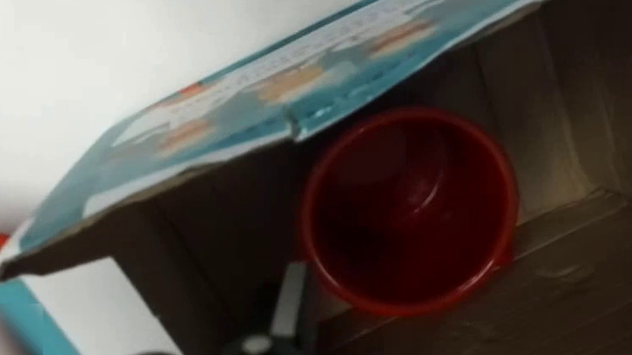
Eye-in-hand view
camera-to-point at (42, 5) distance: 31 centimetres
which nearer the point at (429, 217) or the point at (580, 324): the point at (580, 324)
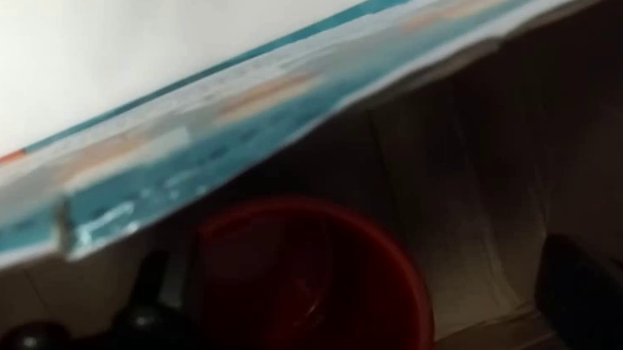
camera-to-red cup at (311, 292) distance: 27 centimetres
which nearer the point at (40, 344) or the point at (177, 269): the point at (40, 344)
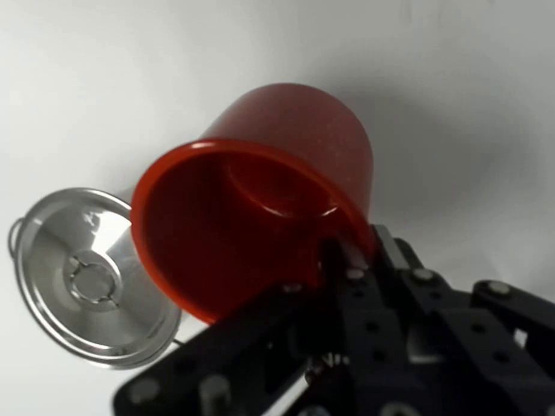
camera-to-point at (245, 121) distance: 15 centimetres
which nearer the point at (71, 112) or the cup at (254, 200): the cup at (254, 200)
